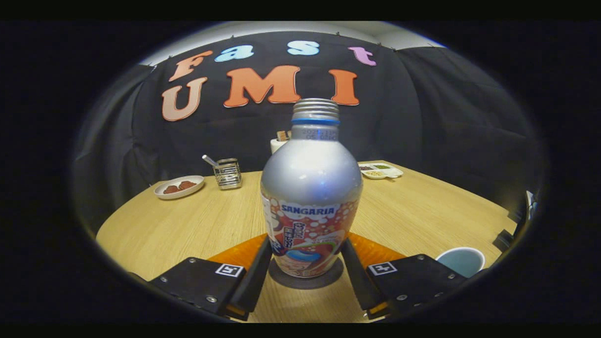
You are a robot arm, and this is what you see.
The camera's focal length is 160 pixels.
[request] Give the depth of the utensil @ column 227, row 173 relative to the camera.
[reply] Somewhere near 17.7 in.
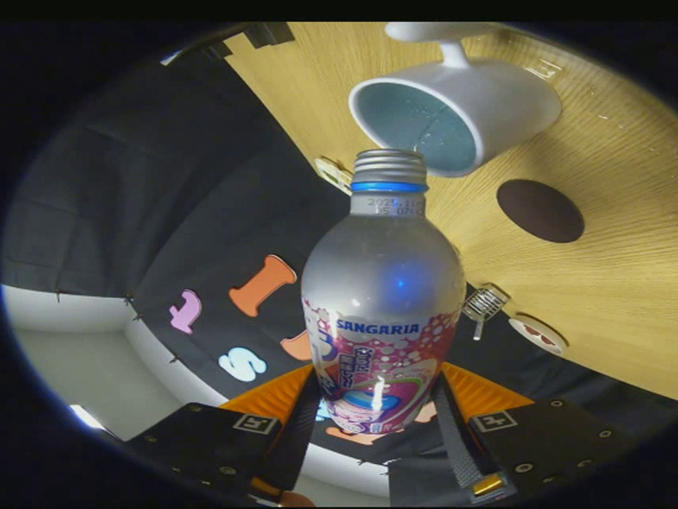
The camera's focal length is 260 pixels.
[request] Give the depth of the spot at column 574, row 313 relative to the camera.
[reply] Somewhere near 9.7 in.
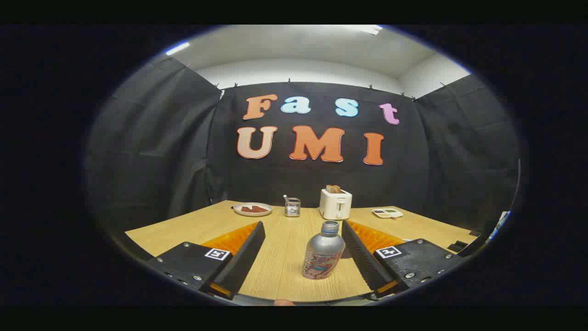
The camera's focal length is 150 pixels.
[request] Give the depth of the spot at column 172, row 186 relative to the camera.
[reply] Somewhere near 28.0 in.
